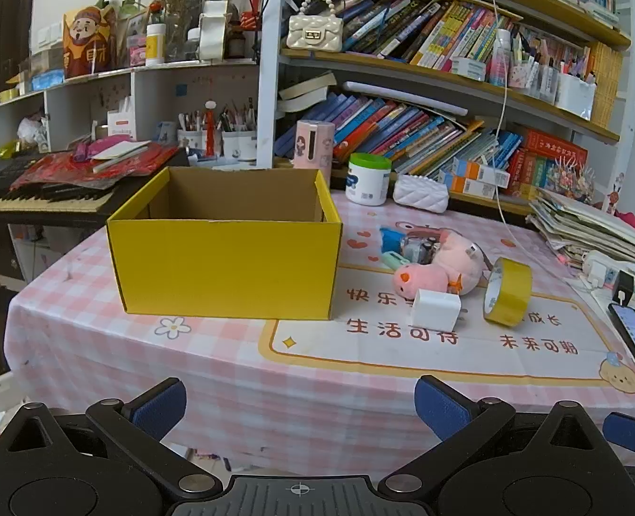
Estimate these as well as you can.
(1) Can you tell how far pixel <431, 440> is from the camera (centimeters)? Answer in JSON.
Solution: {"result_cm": 33.8}
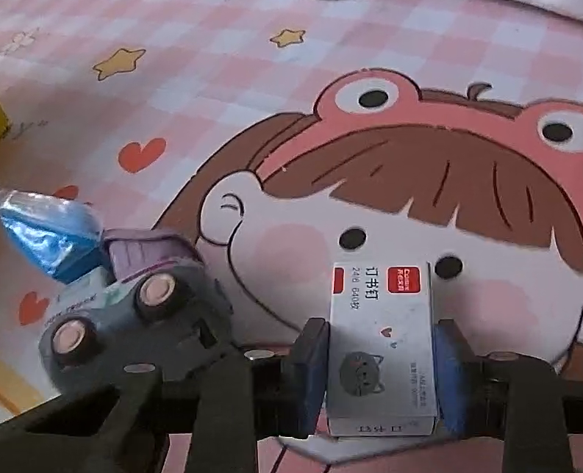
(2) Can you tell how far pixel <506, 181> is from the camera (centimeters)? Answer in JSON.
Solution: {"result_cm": 20.4}
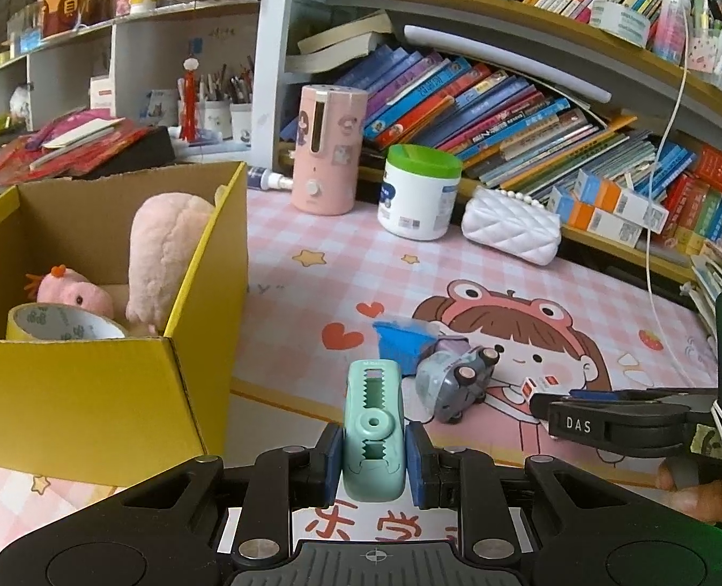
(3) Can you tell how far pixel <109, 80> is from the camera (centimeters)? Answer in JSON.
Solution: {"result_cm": 67.2}
